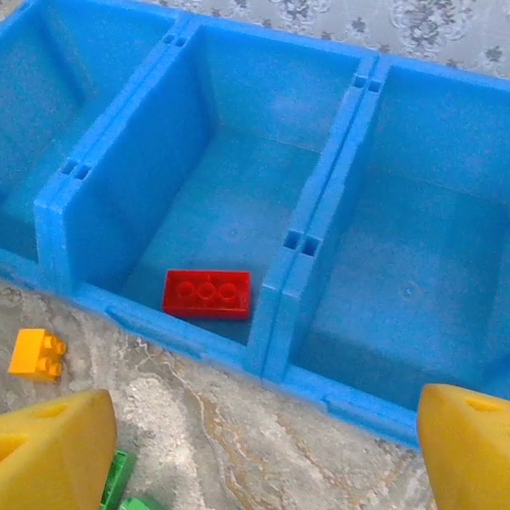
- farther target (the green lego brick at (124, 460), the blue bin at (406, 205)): blue bin
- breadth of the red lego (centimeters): 4
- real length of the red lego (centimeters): 7
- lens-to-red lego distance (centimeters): 33
